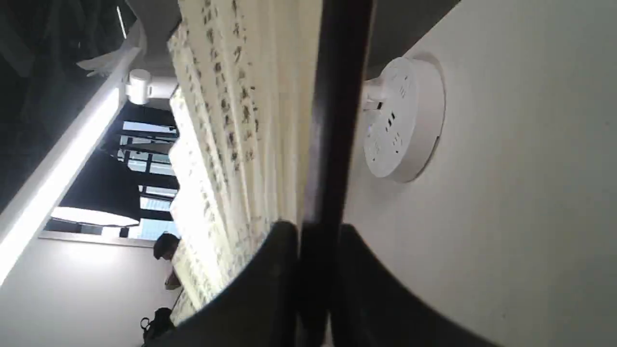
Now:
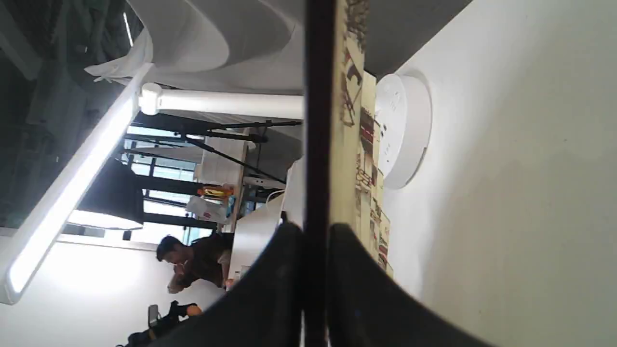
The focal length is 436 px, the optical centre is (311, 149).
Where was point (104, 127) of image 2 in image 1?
[87, 117]
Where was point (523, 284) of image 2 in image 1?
[558, 286]
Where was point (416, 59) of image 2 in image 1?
[426, 40]
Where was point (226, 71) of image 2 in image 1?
hidden
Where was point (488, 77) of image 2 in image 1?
[510, 57]
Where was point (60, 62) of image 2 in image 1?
[53, 58]
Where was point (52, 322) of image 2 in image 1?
[49, 321]
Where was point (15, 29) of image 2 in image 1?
[7, 25]
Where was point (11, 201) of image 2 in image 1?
[6, 199]
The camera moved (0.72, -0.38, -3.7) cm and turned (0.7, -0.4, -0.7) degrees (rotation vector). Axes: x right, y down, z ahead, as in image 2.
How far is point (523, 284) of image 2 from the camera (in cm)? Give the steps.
Same point in image 1: (558, 286)
Lens distortion: small
Without the rotation = (558, 286) rotated by (-0.7, 0.4, 0.7) degrees = (561, 295)
Shift in x = 561 - 523 = 38 px
Pixels from centre = 561 - 311 = 250 px
Depth = (focal length * move right - pixels from centre * move ahead) / shift = (436 * 0.72 - 250 * (-3.7)) / 38 = (313.92 - (-925)) / 38 = 1238.92 / 38 = 32.6 cm
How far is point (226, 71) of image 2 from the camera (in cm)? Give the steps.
Same point in image 1: hidden, so can't triangulate
Depth by eye ~ 234.9 cm
